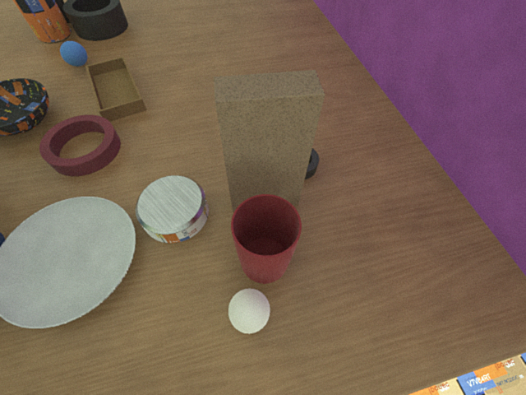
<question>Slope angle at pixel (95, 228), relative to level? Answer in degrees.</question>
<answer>0°</answer>
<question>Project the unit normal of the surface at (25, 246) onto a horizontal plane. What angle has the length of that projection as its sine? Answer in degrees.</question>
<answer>25°</answer>
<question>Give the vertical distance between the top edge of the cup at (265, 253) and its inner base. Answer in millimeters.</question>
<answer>92 millimeters</answer>
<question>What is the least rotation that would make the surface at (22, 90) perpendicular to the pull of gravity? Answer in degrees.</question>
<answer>57°</answer>
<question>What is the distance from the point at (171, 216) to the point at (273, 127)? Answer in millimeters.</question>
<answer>165 millimeters</answer>
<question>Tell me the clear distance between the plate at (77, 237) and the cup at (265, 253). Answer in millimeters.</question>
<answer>122 millimeters</answer>
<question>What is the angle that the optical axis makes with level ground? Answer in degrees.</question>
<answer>58°</answer>
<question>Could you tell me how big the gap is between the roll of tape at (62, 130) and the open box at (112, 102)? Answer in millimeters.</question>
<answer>9 millimeters</answer>
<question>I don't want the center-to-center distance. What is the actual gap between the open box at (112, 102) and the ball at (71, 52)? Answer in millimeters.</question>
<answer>32 millimeters</answer>
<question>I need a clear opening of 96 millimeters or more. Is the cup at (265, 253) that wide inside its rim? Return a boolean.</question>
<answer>false</answer>
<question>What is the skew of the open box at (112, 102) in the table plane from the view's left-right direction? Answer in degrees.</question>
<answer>63°</answer>
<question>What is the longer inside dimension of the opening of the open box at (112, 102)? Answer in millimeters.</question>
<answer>130 millimeters</answer>
